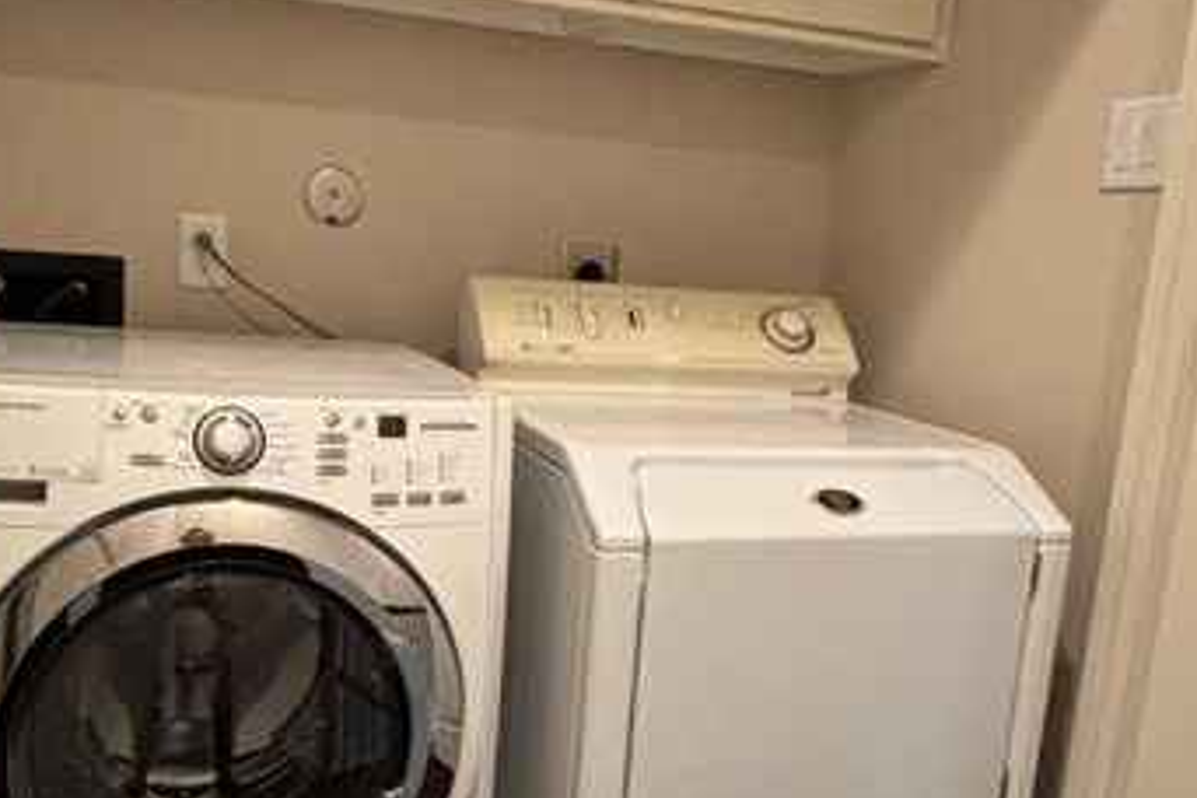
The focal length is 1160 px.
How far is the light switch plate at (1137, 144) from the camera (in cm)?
154.9
